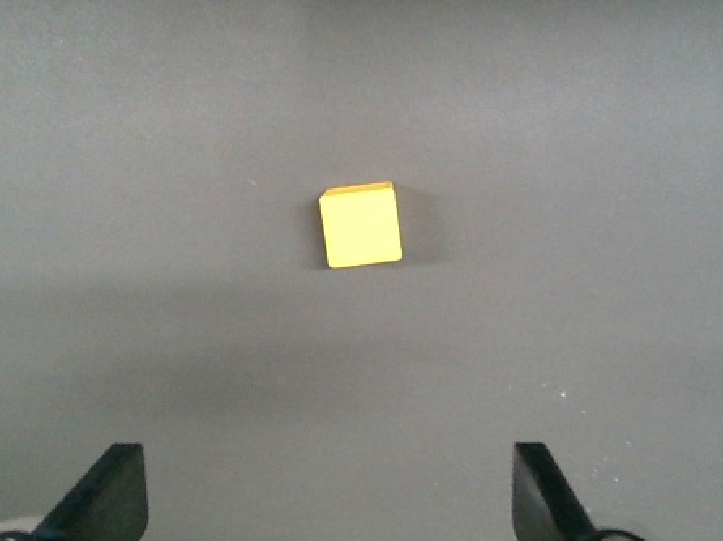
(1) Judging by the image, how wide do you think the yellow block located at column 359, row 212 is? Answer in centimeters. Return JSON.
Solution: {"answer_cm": 5.1}
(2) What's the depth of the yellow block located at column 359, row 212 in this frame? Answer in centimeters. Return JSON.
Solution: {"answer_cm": 42.3}
